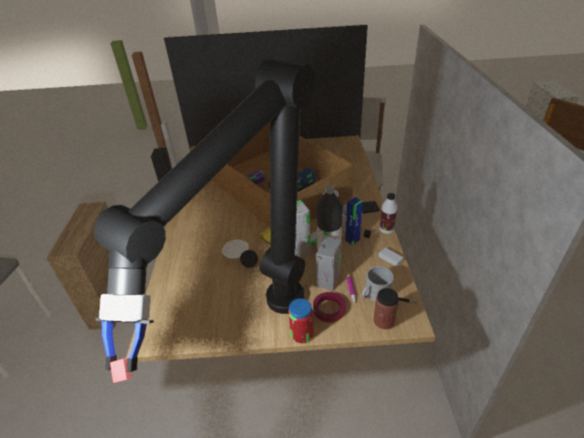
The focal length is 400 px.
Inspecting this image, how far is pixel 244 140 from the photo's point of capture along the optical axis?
90.2 centimetres

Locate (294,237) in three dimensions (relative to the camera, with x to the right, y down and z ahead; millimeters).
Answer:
(7, 55, 1183)

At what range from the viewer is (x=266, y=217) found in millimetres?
1651

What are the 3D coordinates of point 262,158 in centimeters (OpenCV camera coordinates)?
(-15.5, -31.8, 210.4)

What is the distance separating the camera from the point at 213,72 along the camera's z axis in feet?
6.561

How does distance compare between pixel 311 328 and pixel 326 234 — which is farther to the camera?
pixel 326 234

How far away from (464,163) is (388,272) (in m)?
0.556

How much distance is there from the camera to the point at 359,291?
4.513 ft

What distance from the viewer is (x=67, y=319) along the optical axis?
93.12 inches

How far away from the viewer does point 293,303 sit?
3.871 ft

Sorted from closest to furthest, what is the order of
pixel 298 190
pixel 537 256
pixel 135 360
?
1. pixel 135 360
2. pixel 537 256
3. pixel 298 190

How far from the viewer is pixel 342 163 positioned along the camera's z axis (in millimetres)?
1745

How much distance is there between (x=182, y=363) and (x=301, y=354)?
2.059ft

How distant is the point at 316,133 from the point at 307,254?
935 mm

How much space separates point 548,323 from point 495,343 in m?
1.054

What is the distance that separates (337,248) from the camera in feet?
4.326

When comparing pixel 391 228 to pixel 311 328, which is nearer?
pixel 311 328
